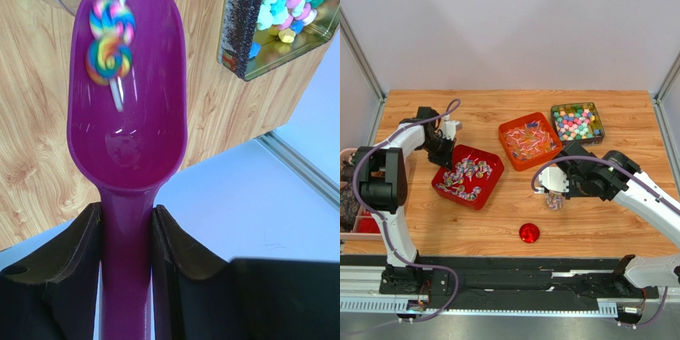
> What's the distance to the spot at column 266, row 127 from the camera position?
Roughly 71.2 cm from the viewpoint.
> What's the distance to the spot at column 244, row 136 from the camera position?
Roughly 68.1 cm from the viewpoint.
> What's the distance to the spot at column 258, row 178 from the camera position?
Roughly 73.2 cm from the viewpoint.
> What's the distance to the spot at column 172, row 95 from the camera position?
Roughly 13.4 cm from the viewpoint.
